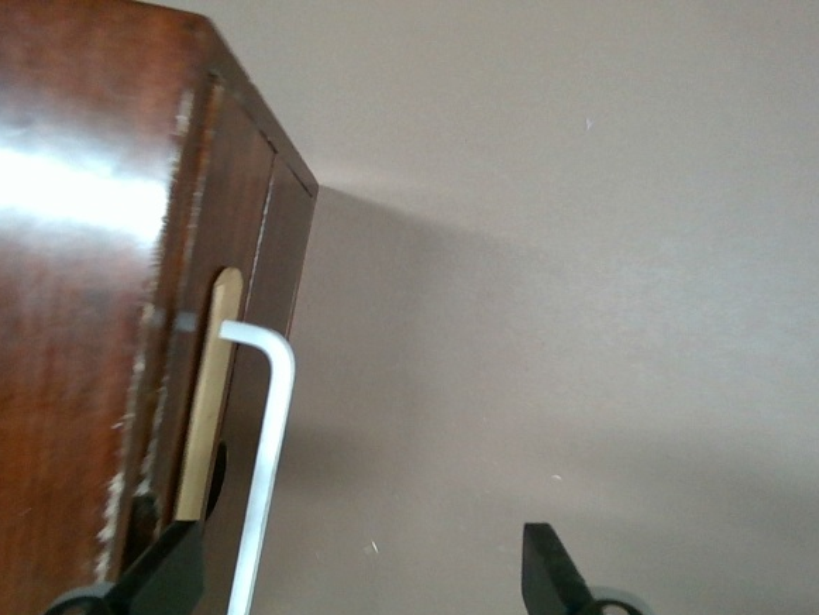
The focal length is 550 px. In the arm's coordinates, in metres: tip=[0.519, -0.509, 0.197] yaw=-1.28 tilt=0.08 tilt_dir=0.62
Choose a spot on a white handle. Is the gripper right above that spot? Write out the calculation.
White handle: at (268, 342)
Spot straight below the gripper: (389, 431)
Error right in the picture ≈ -0.040 m
Error up in the picture ≈ 0.063 m
Picture right, in the arm's axes = (cos(yaw), sin(yaw)) = (cos(-1.28), sin(-1.28)) = (0.287, -0.958)
Picture up, in the arm's axes = (-sin(yaw), cos(yaw)) = (0.958, 0.287)
Move = error right * picture right + error up * picture up = -0.040 * (0.287, -0.958) + 0.063 * (0.958, 0.287) = (0.049, 0.056) m
Target = tip + move = (0.519, -0.509) + (0.049, 0.056) = (0.568, -0.453) m
Length of the move = sqrt(0.049^2 + 0.056^2) = 0.074 m
Lined up (within 0.02 m)? 0.074 >= 0.02, so no
